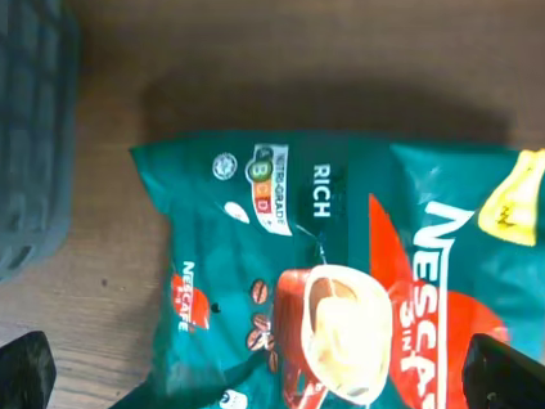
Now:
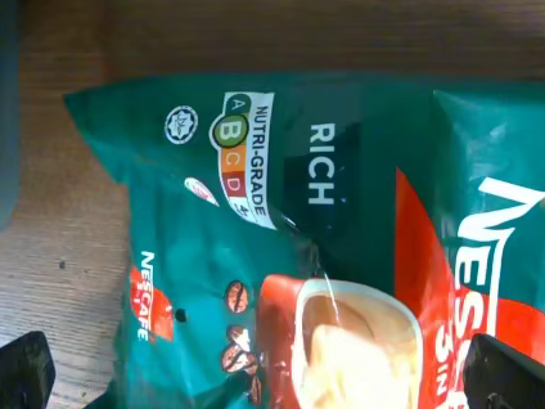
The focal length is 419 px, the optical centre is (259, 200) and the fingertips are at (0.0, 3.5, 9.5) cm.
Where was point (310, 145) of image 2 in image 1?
[314, 179]
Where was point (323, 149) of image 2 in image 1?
[322, 182]
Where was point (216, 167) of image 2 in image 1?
[250, 195]
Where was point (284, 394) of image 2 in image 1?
[296, 357]
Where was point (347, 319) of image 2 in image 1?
[340, 292]
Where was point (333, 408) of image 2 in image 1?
[331, 361]
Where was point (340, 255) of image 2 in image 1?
[335, 251]
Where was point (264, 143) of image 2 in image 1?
[283, 178]
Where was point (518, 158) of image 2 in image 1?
[449, 189]
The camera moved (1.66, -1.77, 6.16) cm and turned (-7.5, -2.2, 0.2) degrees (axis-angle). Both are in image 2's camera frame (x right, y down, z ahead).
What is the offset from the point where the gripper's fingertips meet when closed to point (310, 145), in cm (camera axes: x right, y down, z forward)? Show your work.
Match in image 1: (314, 179)
Lens distortion: small
With the camera's turn undone = (314, 179) rotated by (7.5, 2.2, -0.2) degrees = (331, 123)
Disparity in y = 123 - 145 = -22 px
Pixels from centre = 123 - 200 = -77 px
Depth = (focal length * move down - pixels from centre * move ahead) / disparity = (419 * (-1.77) - (-77) * 6.16) / (-22) = (-741.63 - (-474.32)) / (-22) = -267.31 / (-22) = 12.2 cm
Right of the camera = (x - centre x) * depth / focal length = (310 - 259) * 12.2 / 419 = 1.5 cm
Down from the camera = (y - centre y) * depth / focal length = (145 - 200) * 12.2 / 419 = -1.6 cm
Offset = (right, down, depth) - fingertips = (1.5, -1.6, 12.2) - (0.0, 3.5, 9.5) = (1.5, -5.1, 2.7) cm
Would closing now pinch that exact spot? no
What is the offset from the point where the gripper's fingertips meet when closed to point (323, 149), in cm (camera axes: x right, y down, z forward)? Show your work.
Match in image 1: (322, 182)
Lens distortion: small
With the camera's turn undone = (322, 182) rotated by (7.5, 2.2, -0.2) degrees = (339, 126)
Disparity in y = 126 - 149 = -23 px
Pixels from centre = 126 - 200 = -74 px
Depth = (focal length * move down - pixels from centre * move ahead) / disparity = (419 * (-1.77) - (-74) * 6.16) / (-23) = (-741.63 - (-455.84)) / (-23) = -285.79 / (-23) = 12.4 cm
Right of the camera = (x - centre x) * depth / focal length = (323 - 259) * 12.4 / 419 = 1.9 cm
Down from the camera = (y - centre y) * depth / focal length = (149 - 200) * 12.4 / 419 = -1.5 cm
Offset = (right, down, depth) - fingertips = (1.9, -1.5, 12.4) - (0.0, 3.5, 9.5) = (1.9, -5.0, 2.9) cm
Would closing now pinch that exact spot? no
